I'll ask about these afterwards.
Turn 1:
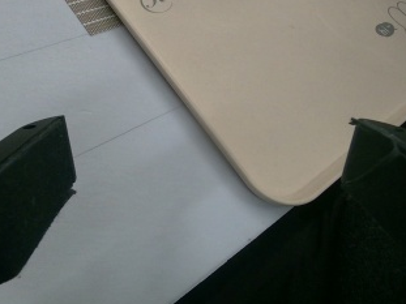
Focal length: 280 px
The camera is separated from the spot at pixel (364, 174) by 3.3 in.
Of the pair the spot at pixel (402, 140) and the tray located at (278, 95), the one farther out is the tray located at (278, 95).
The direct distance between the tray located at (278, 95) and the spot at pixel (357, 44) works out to 5.0 in.
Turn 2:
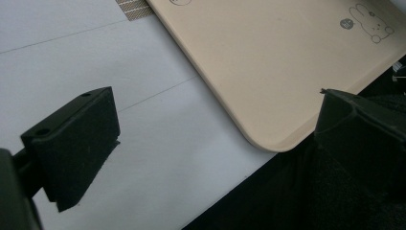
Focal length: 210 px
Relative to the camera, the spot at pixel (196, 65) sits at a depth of 8.2 in.
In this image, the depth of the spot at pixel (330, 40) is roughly 11.2 in.
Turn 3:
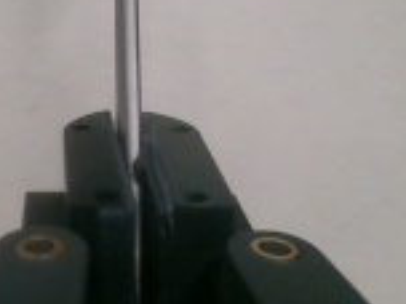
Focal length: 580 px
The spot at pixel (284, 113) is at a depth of 6.6 in.
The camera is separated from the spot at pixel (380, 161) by 6.8 in.
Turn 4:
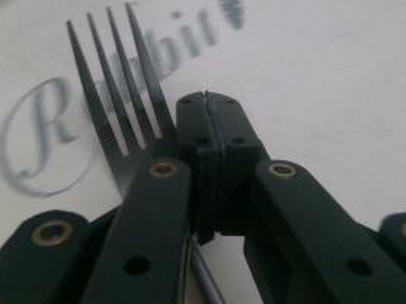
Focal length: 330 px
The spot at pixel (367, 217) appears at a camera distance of 4.8 in.
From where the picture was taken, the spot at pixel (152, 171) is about 3.2 in away.
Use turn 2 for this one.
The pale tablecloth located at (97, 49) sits 7.7 in from the camera.
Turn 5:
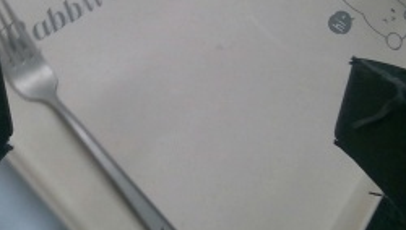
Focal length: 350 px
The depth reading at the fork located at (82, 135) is 7.3 in.
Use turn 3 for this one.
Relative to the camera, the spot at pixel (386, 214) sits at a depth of 6.7 in.
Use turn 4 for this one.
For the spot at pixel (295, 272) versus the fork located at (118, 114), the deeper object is the fork located at (118, 114).
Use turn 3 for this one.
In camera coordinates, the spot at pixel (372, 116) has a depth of 7.0 in.
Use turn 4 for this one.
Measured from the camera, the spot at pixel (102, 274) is 2.0 in away.
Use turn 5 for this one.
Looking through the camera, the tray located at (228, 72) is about 9.5 in away.
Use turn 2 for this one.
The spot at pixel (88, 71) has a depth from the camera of 7.3 in.
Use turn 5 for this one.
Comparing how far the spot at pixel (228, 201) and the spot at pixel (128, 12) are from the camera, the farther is the spot at pixel (128, 12).
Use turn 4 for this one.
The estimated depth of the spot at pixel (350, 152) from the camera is 4.9 in.
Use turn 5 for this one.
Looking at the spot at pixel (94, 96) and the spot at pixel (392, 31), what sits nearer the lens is the spot at pixel (94, 96).
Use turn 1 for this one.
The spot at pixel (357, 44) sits 11.7 in from the camera.
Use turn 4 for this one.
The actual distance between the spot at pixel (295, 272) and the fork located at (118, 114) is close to 2.8 in.
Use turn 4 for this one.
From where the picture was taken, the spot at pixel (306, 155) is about 4.7 in away.
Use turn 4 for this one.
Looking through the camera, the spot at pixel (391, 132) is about 5.2 in away.
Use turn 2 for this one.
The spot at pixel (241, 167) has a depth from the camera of 7.3 in.
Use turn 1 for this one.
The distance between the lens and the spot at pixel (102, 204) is 6.6 in.
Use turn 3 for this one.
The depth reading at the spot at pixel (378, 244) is 6.6 in.
